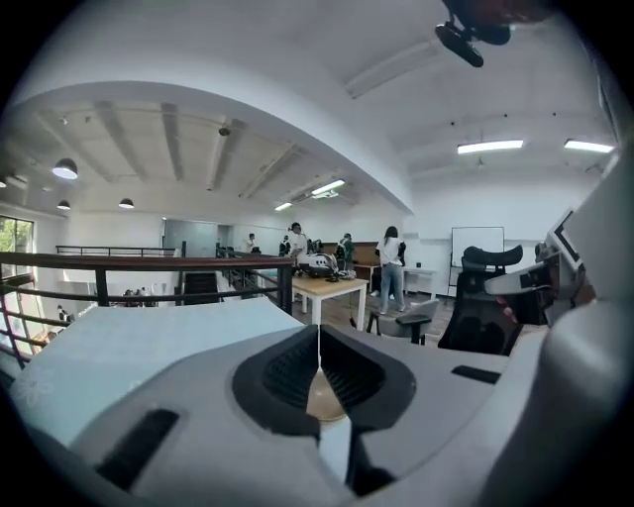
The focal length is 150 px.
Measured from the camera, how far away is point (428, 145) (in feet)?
7.95

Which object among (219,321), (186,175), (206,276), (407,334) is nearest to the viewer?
(219,321)

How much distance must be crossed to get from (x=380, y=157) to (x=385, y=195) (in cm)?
67.5

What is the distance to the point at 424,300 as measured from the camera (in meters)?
3.03

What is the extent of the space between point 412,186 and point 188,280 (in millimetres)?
8192

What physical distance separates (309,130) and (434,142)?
302.2 cm

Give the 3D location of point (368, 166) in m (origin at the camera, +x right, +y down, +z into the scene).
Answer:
(0.697, -1.203, 1.871)

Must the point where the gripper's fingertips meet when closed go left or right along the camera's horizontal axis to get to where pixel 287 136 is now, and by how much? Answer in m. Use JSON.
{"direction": "left", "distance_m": 0.289}

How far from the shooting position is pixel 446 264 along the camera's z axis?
9.739 feet

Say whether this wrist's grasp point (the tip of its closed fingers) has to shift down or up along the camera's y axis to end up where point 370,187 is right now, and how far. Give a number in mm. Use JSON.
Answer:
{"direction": "up", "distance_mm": 1122}

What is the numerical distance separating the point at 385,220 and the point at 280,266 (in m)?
3.95

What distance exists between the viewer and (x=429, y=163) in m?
3.03

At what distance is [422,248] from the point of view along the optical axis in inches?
134.72

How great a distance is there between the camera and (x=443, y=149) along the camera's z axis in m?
2.37

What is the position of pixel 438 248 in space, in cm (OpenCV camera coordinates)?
(296.6, -12.3, 312.9)

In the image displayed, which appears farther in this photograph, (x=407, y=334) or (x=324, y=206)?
(x=324, y=206)

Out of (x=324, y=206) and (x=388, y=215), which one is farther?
(x=324, y=206)

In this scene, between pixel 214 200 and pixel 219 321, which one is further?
pixel 214 200

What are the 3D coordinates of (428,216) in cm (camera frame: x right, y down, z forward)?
(284.0, -94.5, 330.6)

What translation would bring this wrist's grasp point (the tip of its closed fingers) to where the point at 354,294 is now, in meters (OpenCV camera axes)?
(0.926, 1.021, 3.633)

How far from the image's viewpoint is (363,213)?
4.75 meters

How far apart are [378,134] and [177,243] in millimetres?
6621

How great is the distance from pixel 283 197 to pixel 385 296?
5.37 m

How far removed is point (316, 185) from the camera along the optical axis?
4639 mm

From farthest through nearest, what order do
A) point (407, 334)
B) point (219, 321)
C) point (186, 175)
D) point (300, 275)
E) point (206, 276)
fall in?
point (206, 276) → point (186, 175) → point (300, 275) → point (407, 334) → point (219, 321)

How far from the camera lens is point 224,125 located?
1.75 metres

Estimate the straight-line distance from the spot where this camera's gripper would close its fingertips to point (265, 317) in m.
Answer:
0.64
